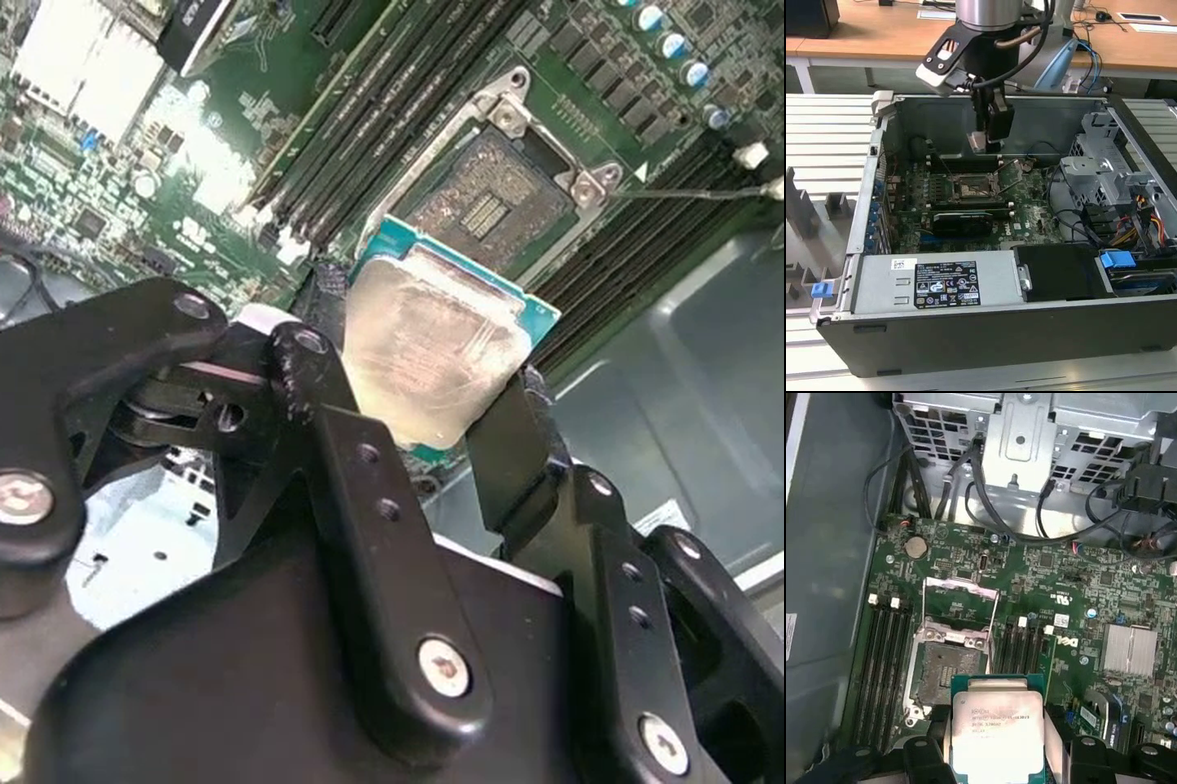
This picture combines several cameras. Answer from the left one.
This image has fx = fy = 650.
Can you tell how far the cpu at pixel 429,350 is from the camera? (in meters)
Somewhere near 0.143m.

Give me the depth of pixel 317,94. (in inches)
Around 9.9in.

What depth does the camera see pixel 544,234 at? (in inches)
11.2in, roughly.

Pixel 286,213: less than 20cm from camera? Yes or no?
no

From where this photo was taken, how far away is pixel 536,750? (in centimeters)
The depth is 6.7cm.

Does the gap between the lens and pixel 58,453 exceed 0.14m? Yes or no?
no

